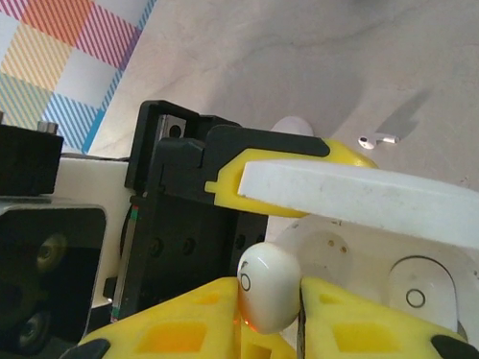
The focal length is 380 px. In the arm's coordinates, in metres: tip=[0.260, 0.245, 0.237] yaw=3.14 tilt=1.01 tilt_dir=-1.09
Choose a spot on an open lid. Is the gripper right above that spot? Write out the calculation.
Open lid: at (382, 204)
Spot straight below the gripper: (269, 299)
Error right in the picture ≈ 0.038 m
Error up in the picture ≈ 0.014 m
Picture right, in the arm's axes = (cos(yaw), sin(yaw)) = (cos(3.14), sin(3.14)) = (-1.000, 0.002)
Picture up, in the arm's axes = (-sin(yaw), cos(yaw)) = (-0.002, -1.000)
Move = error right × picture right + error up × picture up = 0.038 × (-1.000, 0.002) + 0.014 × (-0.002, -1.000) = (-0.038, -0.014) m
Goal = tip + move = (0.260, 0.245) + (-0.038, -0.014) = (0.222, 0.231) m
Length of the move = √((-0.038)² + (-0.014)²) = 0.040 m
Lined up (within 0.02 m)? 0.040 ≥ 0.02, so no
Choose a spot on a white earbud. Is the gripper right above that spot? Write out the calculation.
White earbud: at (266, 288)
Spot straight below the gripper: (269, 299)
Error right in the picture ≈ 0.007 m
Error up in the picture ≈ 0.002 m
Picture right, in the arm's axes = (cos(yaw), sin(yaw)) = (cos(3.14), sin(3.14)) = (-1.000, 0.002)
Picture up, in the arm's axes = (-sin(yaw), cos(yaw)) = (-0.002, -1.000)
Move = error right × picture right + error up × picture up = 0.007 × (-1.000, 0.002) + 0.002 × (-0.002, -1.000) = (-0.007, -0.002) m
Goal = tip + move = (0.260, 0.245) + (-0.007, -0.002) = (0.253, 0.243) m
Length of the move = √((-0.007)² + (-0.002)²) = 0.007 m
Lined up (within 0.02 m)? 0.007 < 0.02, so yes
